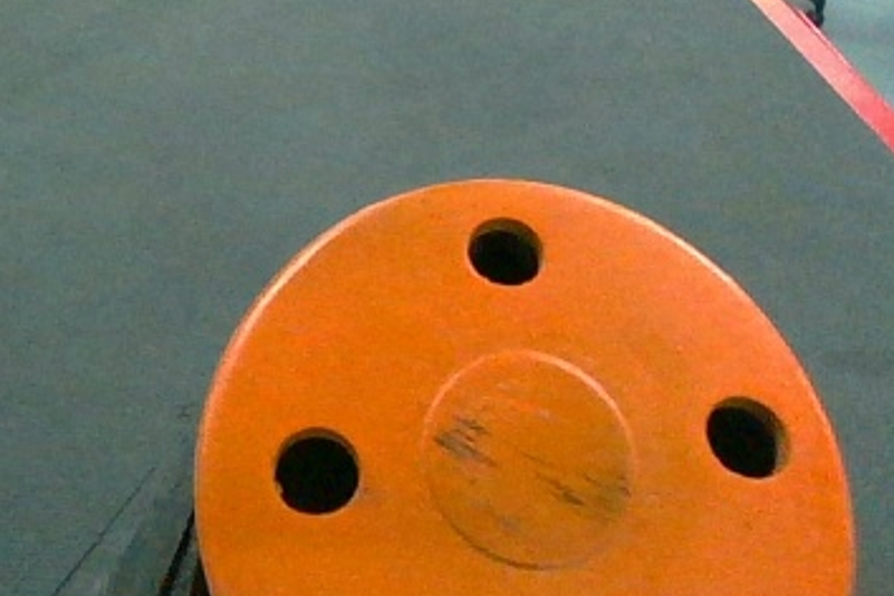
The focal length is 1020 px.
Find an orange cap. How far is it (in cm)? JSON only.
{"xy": [526, 478], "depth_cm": 6.8}
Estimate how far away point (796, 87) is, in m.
0.718
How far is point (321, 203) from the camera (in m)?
0.558
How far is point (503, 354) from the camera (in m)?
0.070
